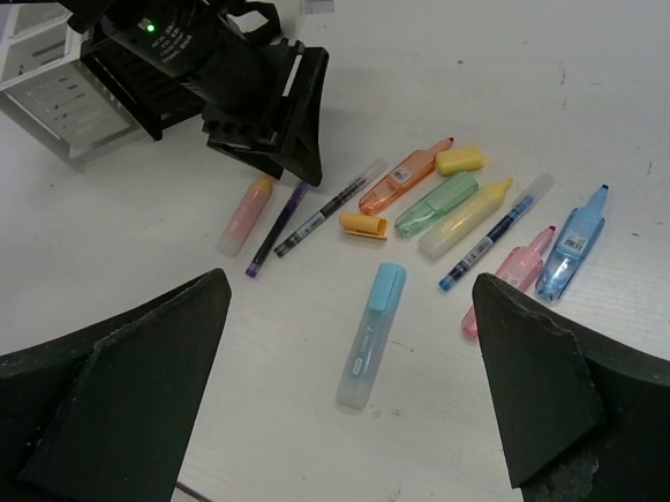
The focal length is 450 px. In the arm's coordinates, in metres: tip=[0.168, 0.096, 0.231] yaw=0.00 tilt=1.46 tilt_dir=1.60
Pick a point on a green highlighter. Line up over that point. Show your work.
Green highlighter: at (459, 187)
Going straight down, the gripper lands at: (435, 413)
Gap right in the image ~ 0.037 m
Gap up in the image ~ 0.188 m
Image right, in the arm's axes = (cos(yaw), sin(yaw)) = (cos(0.00), sin(0.00)) = (1.000, 0.000)
Image up, in the arm's axes = (-sin(yaw), cos(yaw)) = (0.000, 1.000)
Move = gap right * image right + gap up * image up = 0.037 * (1.000, 0.000) + 0.188 * (0.000, 1.000) = (0.037, 0.188) m
Goal = tip + move = (0.168, 0.096) + (0.037, 0.188) = (0.205, 0.284) m
Length of the move = sqrt(0.037**2 + 0.188**2) = 0.192 m
Lined up to begin with (within 0.02 m)? 0.192 >= 0.02, so no
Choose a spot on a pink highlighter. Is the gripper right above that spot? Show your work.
Pink highlighter: at (521, 266)
Going straight down, the gripper lands at: (435, 413)
Gap right in the image ~ 0.077 m
Gap up in the image ~ 0.104 m
Image right, in the arm's axes = (cos(yaw), sin(yaw)) = (cos(0.00), sin(0.00)) = (1.000, 0.000)
Image up, in the arm's axes = (-sin(yaw), cos(yaw)) = (0.000, 1.000)
Move = gap right * image right + gap up * image up = 0.077 * (1.000, 0.000) + 0.104 * (0.000, 1.000) = (0.077, 0.104) m
Goal = tip + move = (0.168, 0.096) + (0.077, 0.104) = (0.245, 0.200) m
Length of the move = sqrt(0.077**2 + 0.104**2) = 0.129 m
Lined up (within 0.02 m)? 0.129 >= 0.02, so no
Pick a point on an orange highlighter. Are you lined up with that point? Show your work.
Orange highlighter: at (419, 164)
Going straight down, the gripper lands at: (435, 413)
Gap right in the image ~ 0.003 m
Gap up in the image ~ 0.222 m
Image right, in the arm's axes = (cos(yaw), sin(yaw)) = (cos(0.00), sin(0.00)) = (1.000, 0.000)
Image up, in the arm's axes = (-sin(yaw), cos(yaw)) = (0.000, 1.000)
Move = gap right * image right + gap up * image up = 0.003 * (1.000, 0.000) + 0.222 * (0.000, 1.000) = (0.003, 0.222) m
Goal = tip + move = (0.168, 0.096) + (0.003, 0.222) = (0.171, 0.318) m
Length of the move = sqrt(0.003**2 + 0.222**2) = 0.222 m
Lined up (within 0.02 m)? 0.222 >= 0.02, so no
